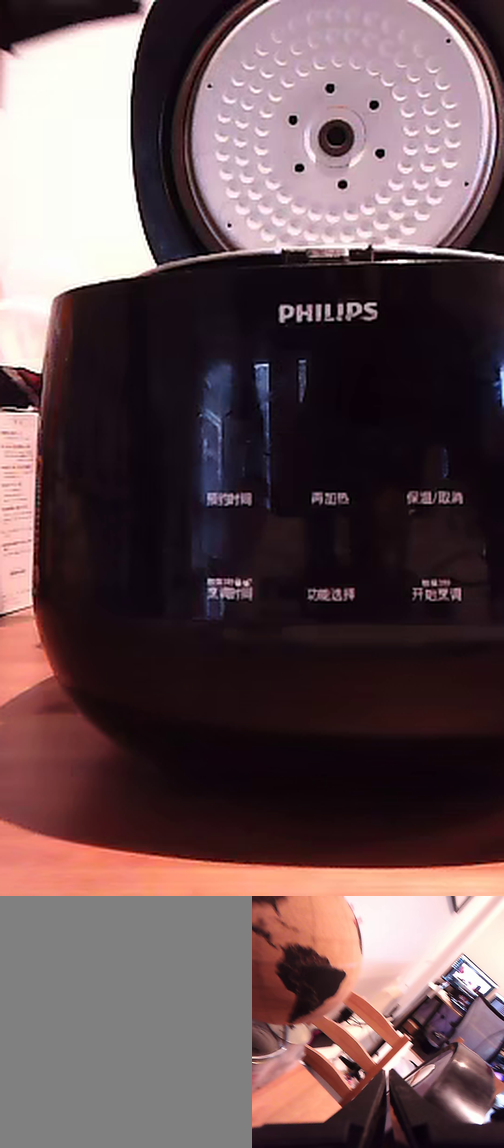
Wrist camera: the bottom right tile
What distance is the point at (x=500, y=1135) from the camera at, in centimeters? Around 5.3 centimeters.
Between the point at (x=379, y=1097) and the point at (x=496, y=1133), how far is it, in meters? Around 0.053 meters.
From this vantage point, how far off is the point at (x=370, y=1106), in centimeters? Around 9.0 centimeters.
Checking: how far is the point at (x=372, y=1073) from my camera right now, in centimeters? Around 82.9 centimeters.
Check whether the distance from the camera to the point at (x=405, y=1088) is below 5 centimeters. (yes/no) No.
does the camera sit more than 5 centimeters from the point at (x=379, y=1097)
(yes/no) Yes.
